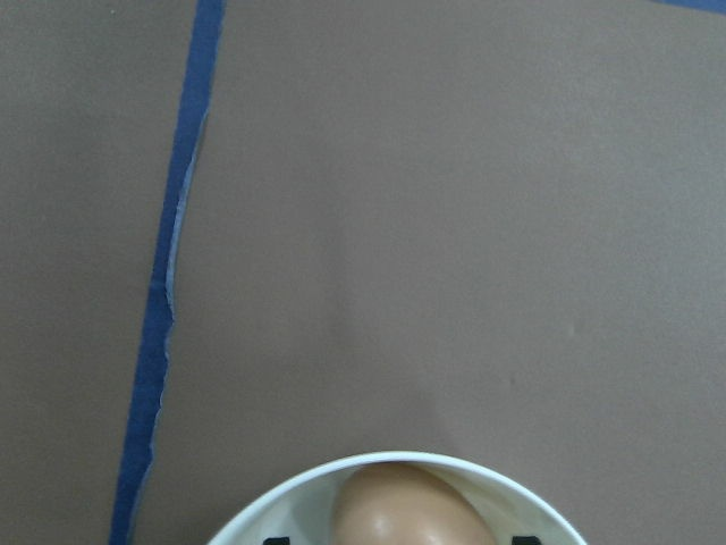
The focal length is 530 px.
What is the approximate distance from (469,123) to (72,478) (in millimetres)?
179

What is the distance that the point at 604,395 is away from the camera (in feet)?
0.612

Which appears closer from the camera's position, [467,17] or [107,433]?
[107,433]

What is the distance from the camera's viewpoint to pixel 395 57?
0.630ft

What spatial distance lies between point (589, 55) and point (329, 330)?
14.3 centimetres

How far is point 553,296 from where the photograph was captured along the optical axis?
7.42 inches

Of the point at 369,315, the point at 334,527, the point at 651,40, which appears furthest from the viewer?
the point at 651,40

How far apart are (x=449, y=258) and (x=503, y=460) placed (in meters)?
0.072

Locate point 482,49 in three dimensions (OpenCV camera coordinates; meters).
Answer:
(0.044, -0.084, 0.196)

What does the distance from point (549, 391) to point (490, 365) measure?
0.023 meters

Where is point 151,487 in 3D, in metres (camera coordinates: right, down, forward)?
(-0.068, 0.068, 0.168)

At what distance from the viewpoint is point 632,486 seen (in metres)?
0.184

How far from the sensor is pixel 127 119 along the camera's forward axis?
7.07 inches

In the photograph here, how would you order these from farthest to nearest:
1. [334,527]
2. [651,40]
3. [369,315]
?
1. [651,40]
2. [369,315]
3. [334,527]

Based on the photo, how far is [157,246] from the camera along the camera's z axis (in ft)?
0.579

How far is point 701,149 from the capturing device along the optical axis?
201 millimetres

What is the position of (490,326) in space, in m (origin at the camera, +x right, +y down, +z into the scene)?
(0.045, 0.018, 0.185)

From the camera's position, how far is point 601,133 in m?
0.197

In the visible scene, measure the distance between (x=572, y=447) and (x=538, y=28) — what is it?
6.06 inches

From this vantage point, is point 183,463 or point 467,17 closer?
point 183,463

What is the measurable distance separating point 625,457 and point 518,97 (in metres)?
0.135

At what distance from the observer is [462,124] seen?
0.629 ft

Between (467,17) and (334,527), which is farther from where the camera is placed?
(467,17)
